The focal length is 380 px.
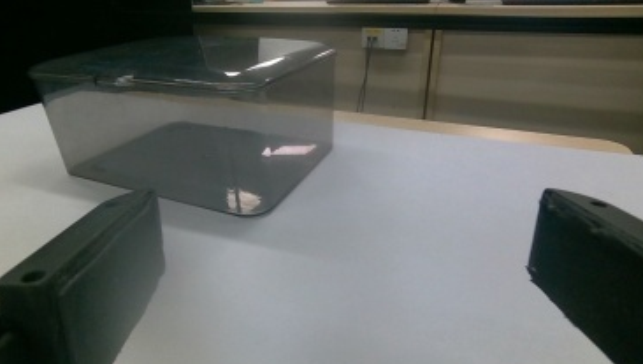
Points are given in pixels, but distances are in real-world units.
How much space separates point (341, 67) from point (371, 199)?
1342 mm

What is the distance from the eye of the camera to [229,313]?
0.679 feet

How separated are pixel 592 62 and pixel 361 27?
0.794m

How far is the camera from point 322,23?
150.4 centimetres

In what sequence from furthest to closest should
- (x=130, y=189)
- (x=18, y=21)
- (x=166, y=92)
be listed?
1. (x=18, y=21)
2. (x=130, y=189)
3. (x=166, y=92)

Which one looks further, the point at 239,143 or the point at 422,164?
the point at 422,164

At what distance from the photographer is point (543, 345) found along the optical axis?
0.188 metres

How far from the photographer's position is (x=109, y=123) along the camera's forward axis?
29.9 centimetres

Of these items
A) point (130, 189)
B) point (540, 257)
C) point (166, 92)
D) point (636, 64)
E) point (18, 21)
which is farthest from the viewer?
point (636, 64)

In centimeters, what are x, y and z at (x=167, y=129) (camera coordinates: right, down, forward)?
(-11.3, -3.9, 27.6)

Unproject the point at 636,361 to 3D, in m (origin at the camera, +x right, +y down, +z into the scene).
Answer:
(0.054, 0.031, 0.067)

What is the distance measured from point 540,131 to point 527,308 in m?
1.442

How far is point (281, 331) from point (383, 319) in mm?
54

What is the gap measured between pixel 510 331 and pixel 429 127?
362 mm

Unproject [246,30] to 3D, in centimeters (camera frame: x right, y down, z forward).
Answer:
(-32.4, -65.7, 163.6)

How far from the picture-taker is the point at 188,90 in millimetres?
252

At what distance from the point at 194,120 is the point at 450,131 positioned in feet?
1.209

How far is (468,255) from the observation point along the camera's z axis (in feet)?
0.805

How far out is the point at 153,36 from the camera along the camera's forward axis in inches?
55.38

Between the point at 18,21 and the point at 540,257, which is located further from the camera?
the point at 18,21

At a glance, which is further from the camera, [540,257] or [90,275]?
[540,257]

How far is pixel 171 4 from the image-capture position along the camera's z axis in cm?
133.1

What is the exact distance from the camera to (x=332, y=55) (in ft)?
1.156
